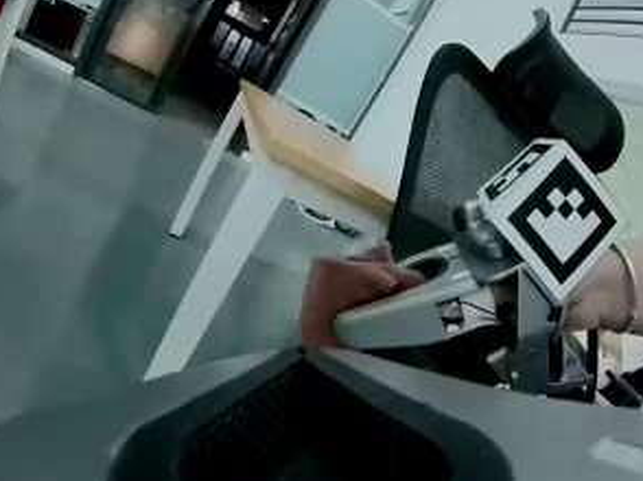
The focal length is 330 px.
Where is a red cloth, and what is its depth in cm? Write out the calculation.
Pixel: (337, 285)
Opposite edges: (302, 323), (393, 254)
Span in pixels = sqrt((393 - 302)^2 + (323 - 254)^2) = 114 px
Real span ≈ 8.2 cm
Distance from the camera = focal length * real span / span in pixels = 330 * 8.2 / 114 = 23.7 cm
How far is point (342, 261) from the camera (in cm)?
22.3
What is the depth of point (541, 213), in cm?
15.7
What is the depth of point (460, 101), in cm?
42.3
